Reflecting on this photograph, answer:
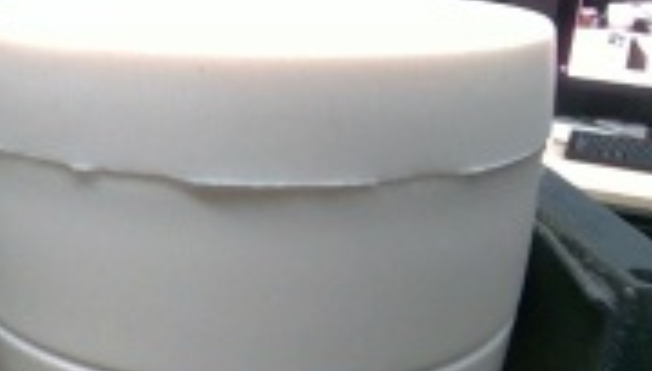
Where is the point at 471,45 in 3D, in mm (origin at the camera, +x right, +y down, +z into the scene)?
(11, -11, 66)

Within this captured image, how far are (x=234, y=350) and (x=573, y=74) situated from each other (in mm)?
1621

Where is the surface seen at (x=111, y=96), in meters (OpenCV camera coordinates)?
(-0.016, -0.007, 0.058)

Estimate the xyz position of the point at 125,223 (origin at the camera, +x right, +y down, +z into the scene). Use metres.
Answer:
(-0.016, 0.003, 0.062)

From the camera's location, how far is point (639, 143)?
148.2 cm

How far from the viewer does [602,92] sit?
1.63m

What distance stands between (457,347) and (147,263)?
2.9 cm

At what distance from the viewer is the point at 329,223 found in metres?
0.06

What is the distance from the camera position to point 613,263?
0.08 meters

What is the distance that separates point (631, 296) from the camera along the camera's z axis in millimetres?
78

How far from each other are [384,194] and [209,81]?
17mm

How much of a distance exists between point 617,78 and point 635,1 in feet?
0.45

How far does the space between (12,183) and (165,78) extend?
0.057 feet

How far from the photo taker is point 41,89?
0.06 meters

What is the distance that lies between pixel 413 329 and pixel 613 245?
0.03m

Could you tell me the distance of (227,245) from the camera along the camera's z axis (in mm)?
62

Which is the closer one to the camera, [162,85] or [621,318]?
[162,85]

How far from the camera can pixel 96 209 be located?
6.2 cm

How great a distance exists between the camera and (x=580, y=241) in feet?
0.28
